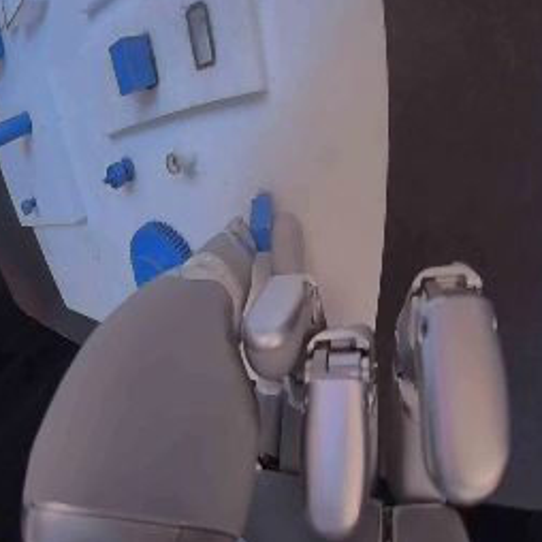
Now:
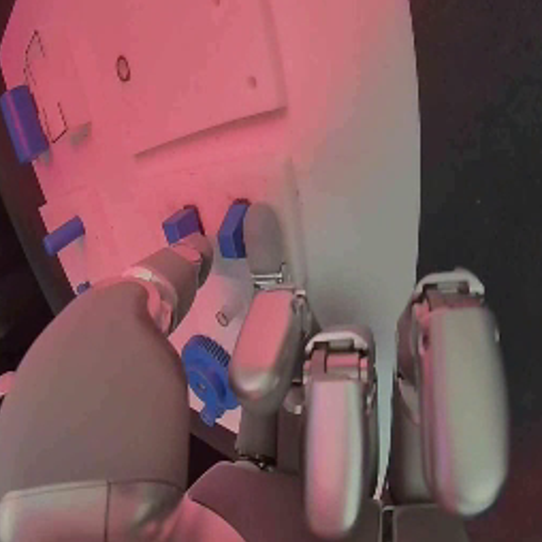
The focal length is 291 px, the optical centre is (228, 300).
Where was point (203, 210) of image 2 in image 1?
[155, 33]
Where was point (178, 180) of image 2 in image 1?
[130, 13]
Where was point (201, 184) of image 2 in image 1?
[154, 6]
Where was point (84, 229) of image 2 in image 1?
[31, 125]
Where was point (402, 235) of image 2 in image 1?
[368, 12]
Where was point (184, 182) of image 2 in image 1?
[136, 13]
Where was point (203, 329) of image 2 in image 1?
[152, 208]
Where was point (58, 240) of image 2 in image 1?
out of view
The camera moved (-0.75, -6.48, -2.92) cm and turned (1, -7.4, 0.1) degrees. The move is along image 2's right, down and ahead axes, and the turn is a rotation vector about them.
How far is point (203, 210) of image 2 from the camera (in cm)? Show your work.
In image 1: (155, 33)
Lens distortion: too large to triangulate
Estimated depth ≈ 15.4 cm
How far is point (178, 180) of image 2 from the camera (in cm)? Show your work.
In image 1: (130, 13)
Lens distortion: too large to triangulate
Estimated depth ≈ 15.6 cm
